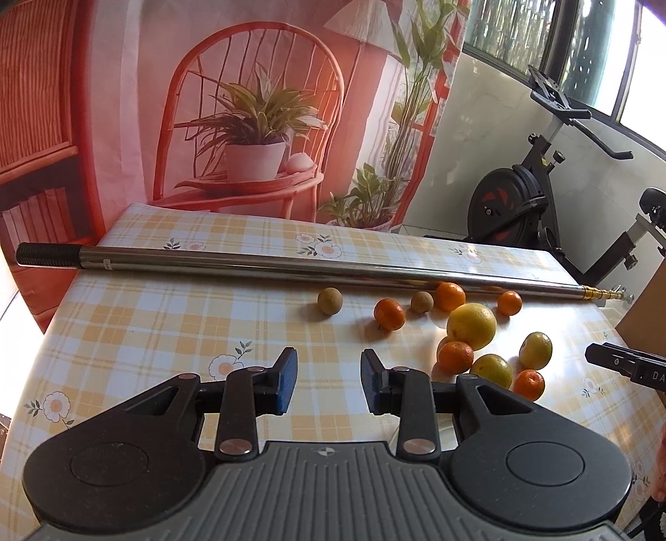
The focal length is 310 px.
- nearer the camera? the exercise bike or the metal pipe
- the metal pipe
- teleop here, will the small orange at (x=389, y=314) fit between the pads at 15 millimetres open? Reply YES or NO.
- NO
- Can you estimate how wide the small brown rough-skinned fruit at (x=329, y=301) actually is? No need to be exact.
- 27 millimetres
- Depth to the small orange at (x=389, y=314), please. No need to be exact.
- 321 millimetres
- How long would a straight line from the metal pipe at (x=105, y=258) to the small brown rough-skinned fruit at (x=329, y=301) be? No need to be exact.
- 270 millimetres
